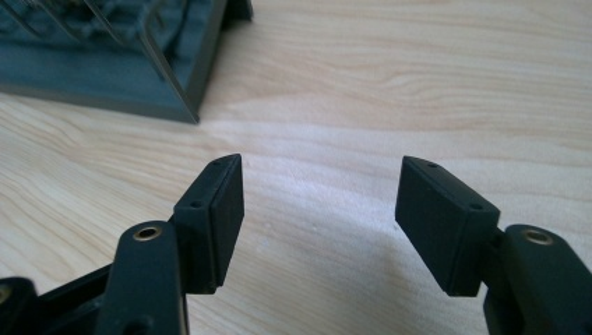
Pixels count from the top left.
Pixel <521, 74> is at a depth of 6 in.
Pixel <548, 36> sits 6 in from the camera.
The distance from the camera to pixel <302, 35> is 8 in.
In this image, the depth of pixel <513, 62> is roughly 6 in.
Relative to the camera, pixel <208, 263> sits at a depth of 3 in.
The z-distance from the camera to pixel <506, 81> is 6 in.
